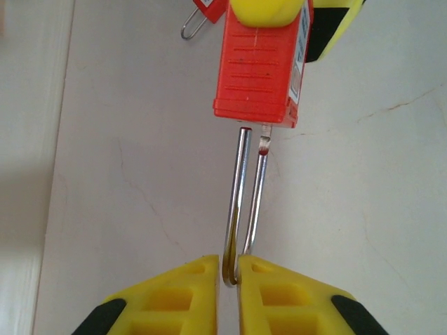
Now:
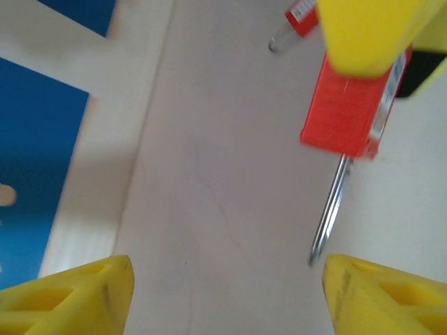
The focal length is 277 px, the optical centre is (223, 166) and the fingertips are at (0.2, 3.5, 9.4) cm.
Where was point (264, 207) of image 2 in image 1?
[198, 200]
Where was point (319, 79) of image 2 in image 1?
[225, 33]
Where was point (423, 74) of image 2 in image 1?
[329, 32]
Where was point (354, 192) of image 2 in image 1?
[281, 170]
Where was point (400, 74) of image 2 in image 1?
[307, 31]
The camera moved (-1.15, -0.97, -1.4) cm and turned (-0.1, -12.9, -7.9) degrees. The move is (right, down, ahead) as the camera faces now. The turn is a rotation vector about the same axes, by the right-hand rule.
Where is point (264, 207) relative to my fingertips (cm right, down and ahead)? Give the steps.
Match in image 1: (198, 200)
Lens distortion: small
Corrected for the turn = (198, 200) rotated by (0.1, 12.9, 7.9) degrees = (256, 200)
Shift in x = 256 - 264 = -8 px, too small to triangulate
Estimated depth ≈ 32.6 cm
Right of the camera = (x - centre x) * depth / focal length = (264 - 223) * 32.6 / 277 = 4.8 cm
Down from the camera = (y - centre y) * depth / focal length = (207 - 166) * 32.6 / 277 = 4.8 cm
From the fingertips = (right, down, depth) - fingertips = (4.8, 4.8, 32.6) - (0.2, 3.5, 9.4) = (4.6, 1.3, 23.2) cm
Between the fingers? no
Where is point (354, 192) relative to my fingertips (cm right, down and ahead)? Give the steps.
Match in image 1: (281, 170)
Lens distortion: small
Corrected for the turn = (281, 170) rotated by (0.1, 12.9, 7.9) degrees = (349, 183)
Shift in y = 183 - 192 = -9 px, too small to triangulate
Estimated depth ≈ 25.5 cm
Right of the camera = (x - centre x) * depth / focal length = (354 - 223) * 25.5 / 277 = 12.1 cm
Down from the camera = (y - centre y) * depth / focal length = (192 - 166) * 25.5 / 277 = 2.4 cm
From the fingertips = (right, down, depth) - fingertips = (12.1, 2.4, 25.5) - (0.2, 3.5, 9.4) = (11.9, -1.1, 16.1) cm
Between the fingers? no
